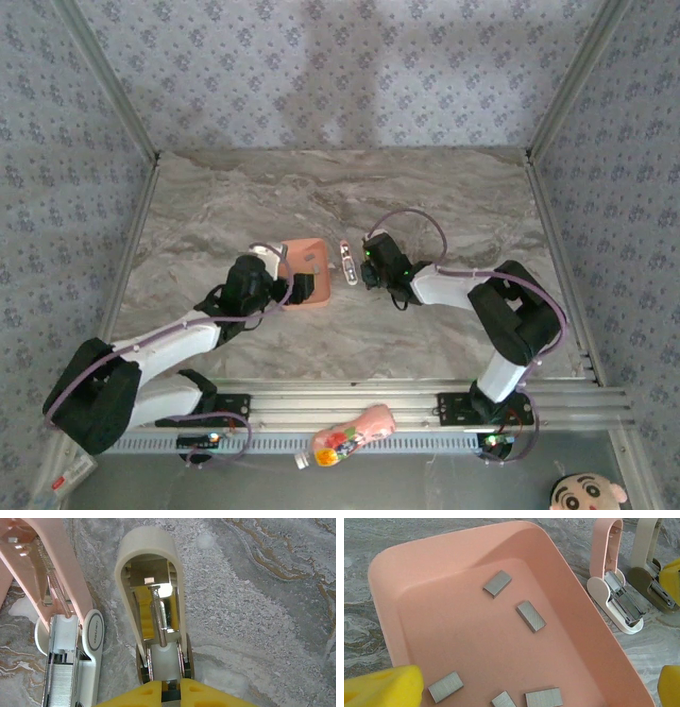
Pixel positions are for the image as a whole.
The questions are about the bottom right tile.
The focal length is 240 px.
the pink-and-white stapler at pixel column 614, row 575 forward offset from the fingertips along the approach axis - 14.5 cm
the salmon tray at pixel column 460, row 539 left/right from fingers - left by 6.0 cm
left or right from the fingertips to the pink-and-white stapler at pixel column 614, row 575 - right
